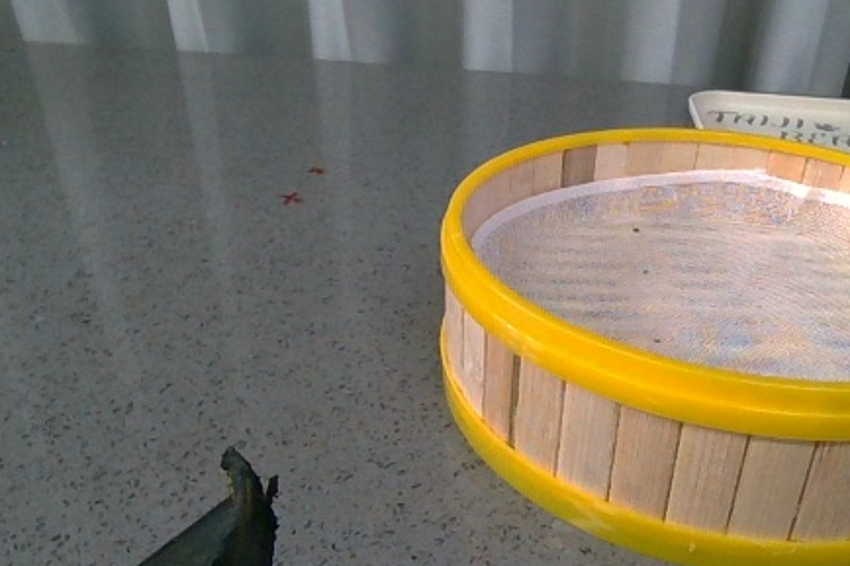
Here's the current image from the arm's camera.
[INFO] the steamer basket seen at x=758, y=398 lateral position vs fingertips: 5.2 cm to the right
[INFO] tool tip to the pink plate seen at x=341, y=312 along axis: not found
